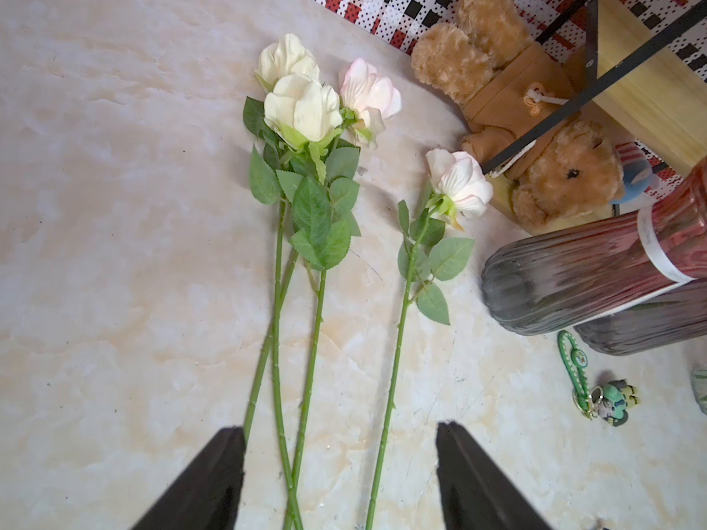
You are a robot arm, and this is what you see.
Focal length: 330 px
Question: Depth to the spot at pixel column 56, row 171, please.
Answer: 256 mm

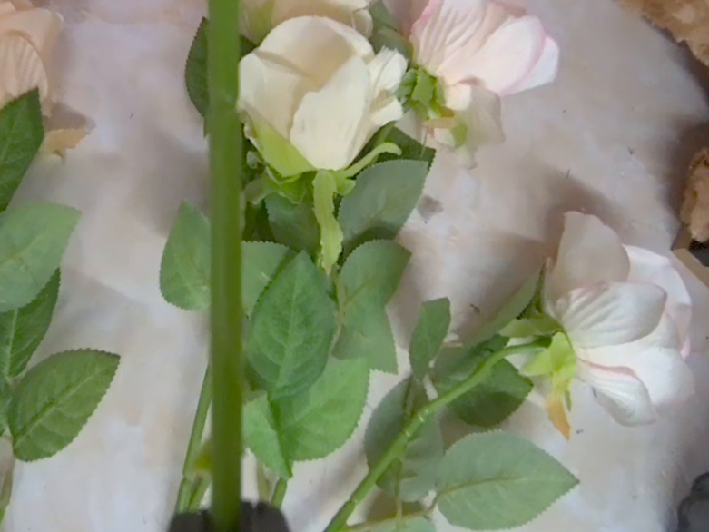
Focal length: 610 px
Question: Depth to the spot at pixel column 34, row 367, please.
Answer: 223 mm

